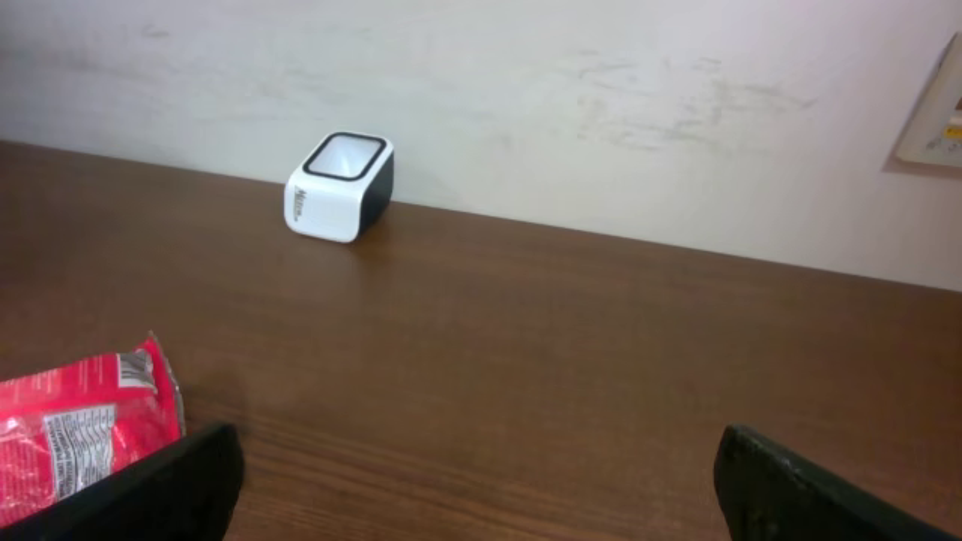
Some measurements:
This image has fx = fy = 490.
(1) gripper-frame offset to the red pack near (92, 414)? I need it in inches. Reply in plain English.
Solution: Go 8 inches left, 4 inches down and 5 inches forward.
